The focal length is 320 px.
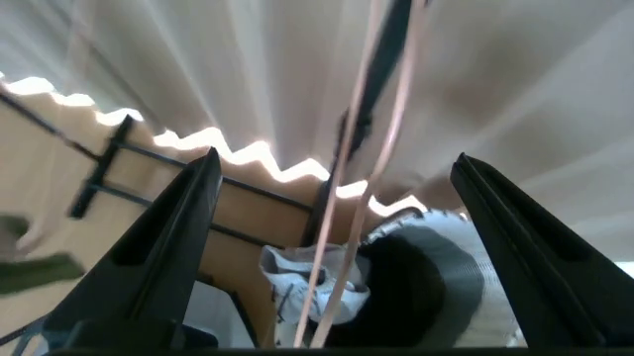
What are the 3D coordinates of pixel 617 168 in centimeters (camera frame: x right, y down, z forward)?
(49.8, -1.5, 53.3)

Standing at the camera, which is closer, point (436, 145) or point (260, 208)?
point (436, 145)

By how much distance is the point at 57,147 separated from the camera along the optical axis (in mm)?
1116

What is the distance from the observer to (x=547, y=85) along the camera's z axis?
41.9 cm

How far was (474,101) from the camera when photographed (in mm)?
490

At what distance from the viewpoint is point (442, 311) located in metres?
0.887

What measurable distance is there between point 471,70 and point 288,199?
769 millimetres

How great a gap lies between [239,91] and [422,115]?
45.6 cm

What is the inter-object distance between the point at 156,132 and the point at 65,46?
0.350m

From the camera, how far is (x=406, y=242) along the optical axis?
96.3 cm

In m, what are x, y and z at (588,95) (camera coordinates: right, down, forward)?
(0.349, -0.106, 0.413)

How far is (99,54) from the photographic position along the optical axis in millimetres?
716

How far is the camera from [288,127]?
2.623ft

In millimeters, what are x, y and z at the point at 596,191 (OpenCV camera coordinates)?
(535, 26, 614)

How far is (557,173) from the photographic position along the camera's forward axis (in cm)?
59.8

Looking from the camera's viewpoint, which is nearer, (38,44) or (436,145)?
(436,145)

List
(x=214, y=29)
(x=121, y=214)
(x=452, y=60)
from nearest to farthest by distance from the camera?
(x=452, y=60) → (x=214, y=29) → (x=121, y=214)

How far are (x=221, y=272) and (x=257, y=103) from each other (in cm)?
55.1

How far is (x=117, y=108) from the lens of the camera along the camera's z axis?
1.124m

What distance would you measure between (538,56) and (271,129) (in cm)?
55.8

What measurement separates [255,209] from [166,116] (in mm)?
403

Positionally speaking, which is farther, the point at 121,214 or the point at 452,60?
the point at 121,214

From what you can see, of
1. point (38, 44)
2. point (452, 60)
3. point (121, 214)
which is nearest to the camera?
point (452, 60)
